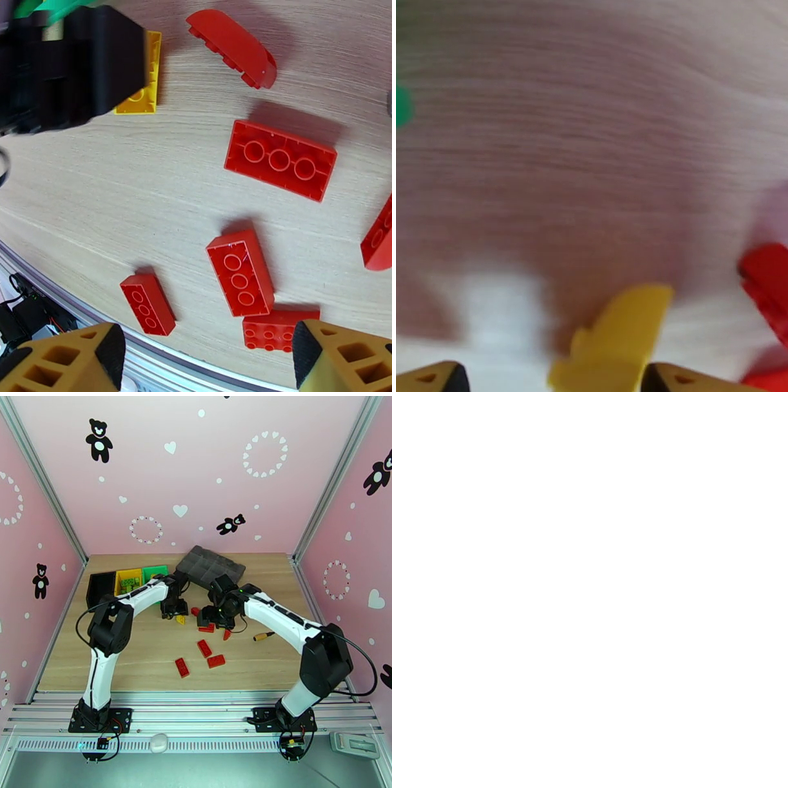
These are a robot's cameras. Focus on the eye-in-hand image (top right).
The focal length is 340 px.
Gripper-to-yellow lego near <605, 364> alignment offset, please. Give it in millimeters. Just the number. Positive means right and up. (12, 13)
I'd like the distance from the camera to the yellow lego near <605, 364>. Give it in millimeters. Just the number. 81
